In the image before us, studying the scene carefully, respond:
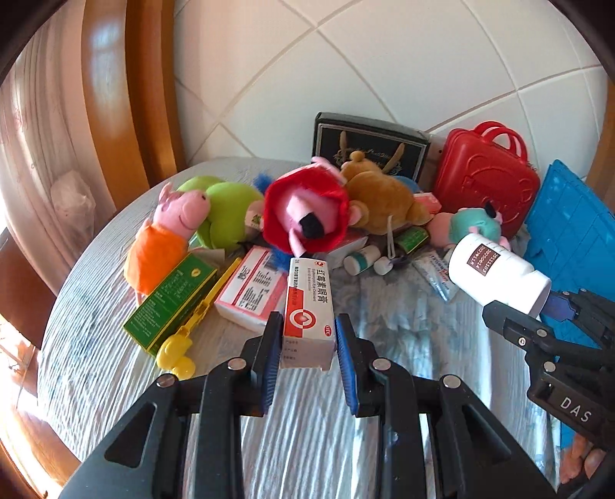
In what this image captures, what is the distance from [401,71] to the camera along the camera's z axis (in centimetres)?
41.7

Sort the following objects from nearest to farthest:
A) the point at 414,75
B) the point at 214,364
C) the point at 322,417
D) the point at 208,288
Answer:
the point at 322,417 < the point at 214,364 < the point at 208,288 < the point at 414,75

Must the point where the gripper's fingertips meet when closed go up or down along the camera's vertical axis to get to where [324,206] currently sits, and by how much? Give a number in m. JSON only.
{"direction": "up", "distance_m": 0.093}

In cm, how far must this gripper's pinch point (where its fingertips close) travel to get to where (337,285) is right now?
24.0

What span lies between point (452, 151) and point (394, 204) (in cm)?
29.9

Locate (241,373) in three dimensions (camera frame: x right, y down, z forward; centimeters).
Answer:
(-2.2, 3.8, 7.1)

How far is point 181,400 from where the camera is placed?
6.0cm

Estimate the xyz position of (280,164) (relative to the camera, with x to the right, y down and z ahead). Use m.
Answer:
(-0.078, -0.278, 0.651)

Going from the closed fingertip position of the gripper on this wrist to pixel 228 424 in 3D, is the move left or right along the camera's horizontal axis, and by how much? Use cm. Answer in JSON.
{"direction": "left", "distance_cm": 2.0}

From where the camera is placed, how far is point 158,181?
2.215ft

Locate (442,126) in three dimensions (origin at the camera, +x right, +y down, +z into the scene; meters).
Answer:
(0.370, -0.361, 0.489)

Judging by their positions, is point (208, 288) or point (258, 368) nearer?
point (258, 368)

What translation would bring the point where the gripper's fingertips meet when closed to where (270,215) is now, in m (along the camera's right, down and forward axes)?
(-0.042, -0.086, 0.139)

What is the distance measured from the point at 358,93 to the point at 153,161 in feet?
2.175

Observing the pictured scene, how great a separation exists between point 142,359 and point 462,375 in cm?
45.9

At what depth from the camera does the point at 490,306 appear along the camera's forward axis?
10.8cm

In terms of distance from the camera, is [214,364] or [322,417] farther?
[214,364]

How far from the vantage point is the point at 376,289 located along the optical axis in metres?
0.364

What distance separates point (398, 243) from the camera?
37.3cm

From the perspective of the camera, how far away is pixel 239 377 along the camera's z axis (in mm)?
69

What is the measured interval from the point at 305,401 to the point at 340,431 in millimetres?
56

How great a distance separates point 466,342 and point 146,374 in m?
0.474

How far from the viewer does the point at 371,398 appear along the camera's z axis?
2.52 inches

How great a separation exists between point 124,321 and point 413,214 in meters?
0.480

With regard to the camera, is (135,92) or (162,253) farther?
(135,92)

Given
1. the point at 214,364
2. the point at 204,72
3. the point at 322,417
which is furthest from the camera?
the point at 204,72

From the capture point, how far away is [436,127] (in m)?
0.499
